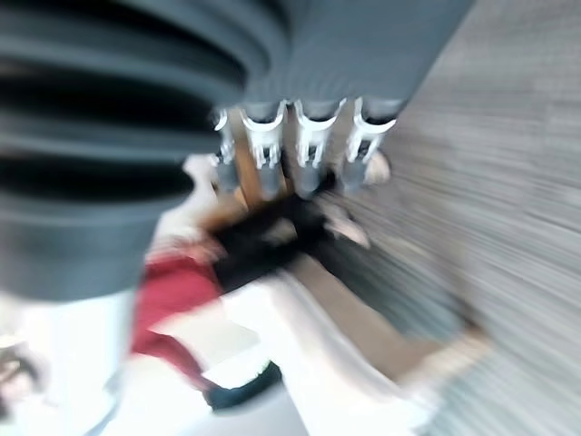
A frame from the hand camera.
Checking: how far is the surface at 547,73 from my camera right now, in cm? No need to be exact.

~50cm

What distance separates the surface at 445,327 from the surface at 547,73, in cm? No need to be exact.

~86cm

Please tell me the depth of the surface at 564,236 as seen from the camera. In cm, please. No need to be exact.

~59cm

